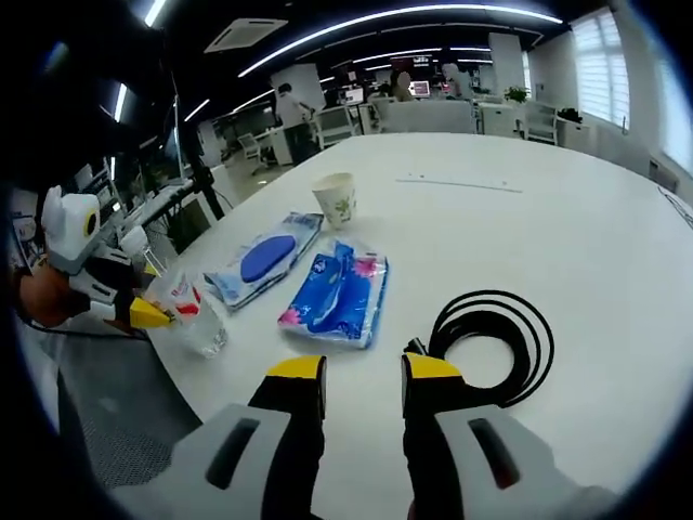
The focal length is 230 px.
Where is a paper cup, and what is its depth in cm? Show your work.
Position in the image: (336, 190)
Endpoints: (321, 207), (354, 192)
Apparent size = √((354 − 321)² + (207 − 192)²) = 36 px
Physical size ≈ 5.7 cm
Distance = focal length × physical size / apparent size = 230 × 5.7 / 36 = 36.4 cm
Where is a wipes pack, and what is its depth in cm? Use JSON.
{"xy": [263, 262], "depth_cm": 34.2}
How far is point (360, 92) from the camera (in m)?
2.91
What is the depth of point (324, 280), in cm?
29.1
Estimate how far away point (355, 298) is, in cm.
25.4
